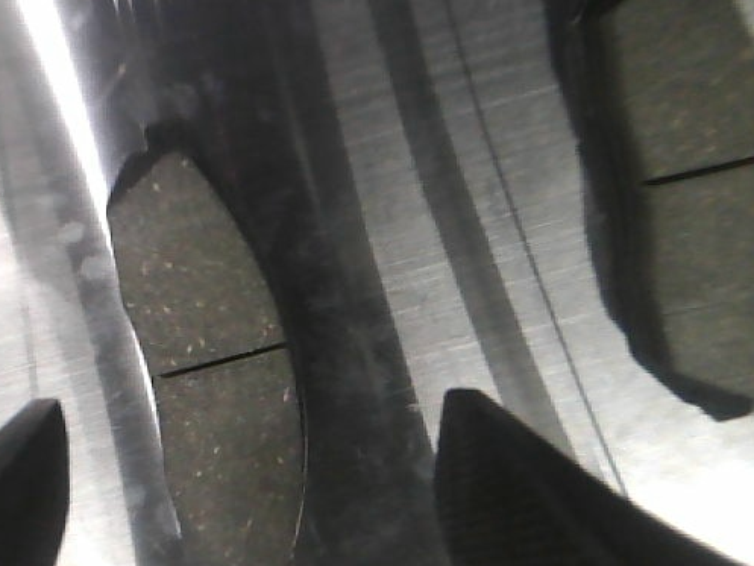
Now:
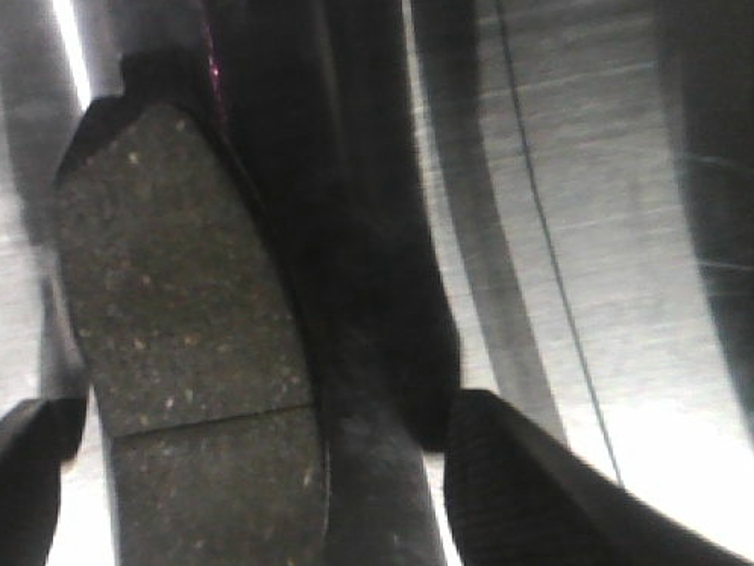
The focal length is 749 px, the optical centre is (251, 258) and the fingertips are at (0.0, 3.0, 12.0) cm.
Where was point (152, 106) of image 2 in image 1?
[166, 154]
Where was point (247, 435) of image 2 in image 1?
[243, 368]
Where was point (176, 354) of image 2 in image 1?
[191, 314]
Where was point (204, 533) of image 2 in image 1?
[218, 441]
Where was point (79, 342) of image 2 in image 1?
[127, 311]
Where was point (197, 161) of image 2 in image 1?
[197, 185]
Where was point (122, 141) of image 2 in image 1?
[148, 177]
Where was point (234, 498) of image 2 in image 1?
[237, 413]
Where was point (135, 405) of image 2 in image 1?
[167, 352]
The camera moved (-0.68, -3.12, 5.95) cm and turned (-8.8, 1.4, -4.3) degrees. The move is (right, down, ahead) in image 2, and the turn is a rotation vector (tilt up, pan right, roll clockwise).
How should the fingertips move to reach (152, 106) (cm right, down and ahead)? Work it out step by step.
Same point in image 1: (166, 154)
Lens distortion: small
Without the rotation = (166, 154) rotated by (8.8, -1.4, 4.3) degrees = (157, 26)
Parallax in y = 26 − 106 = -80 px
Pixels from centre = 26 − 258 = -232 px
Depth = (focal length × move down − pixels from centre × move ahead) / parallax = (749 × (-3.12) − (-232) × 5.95) / (-80) = (-2336.88 − (-1380.4)) / (-80) = -956.48 / (-80) = 12.0 cm
Right of the camera = (x − centre x) × depth / focal length = (152 − 251) × 12.0 / 749 = -1.6 cm
Down from the camera = (y − centre y) × depth / focal length = (106 − 258) × 12.0 / 749 = -2.4 cm
Offset = (right, down, depth) − fingertips = (-1.6, -2.4, 12.0) − (0.0, 3.0, 12.0) = (-1.6, -5.4, 0.0) cm
Would the fingertips close on that exact spot? no
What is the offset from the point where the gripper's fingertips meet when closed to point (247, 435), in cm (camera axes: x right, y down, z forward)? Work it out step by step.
Same point in image 1: (243, 368)
Lens distortion: small
Without the rotation = (243, 368) rotated by (8.8, -1.4, 4.3) degrees = (221, 251)
Parallax in y = 251 − 435 = -184 px
Pixels from centre = 251 − 258 = -7 px
Depth = (focal length × move down − pixels from centre × move ahead) / parallax = (749 × (-3.12) − (-7) × 5.95) / (-184) = (-2336.88 − (-41.65)) / (-184) = -2295.23 / (-184) = 12.5 cm
Right of the camera = (x − centre x) × depth / focal length = (247 − 251) × 12.5 / 749 = -0.1 cm
Down from the camera = (y − centre y) × depth / focal length = (435 − 258) × 12.5 / 749 = 3.0 cm
Offset = (right, down, depth) − fingertips = (-0.1, 3.0, 12.5) − (0.0, 3.0, 12.0) = (-0.1, 0.0, 0.5) cm
Would the fingertips close on that exact spot? yes
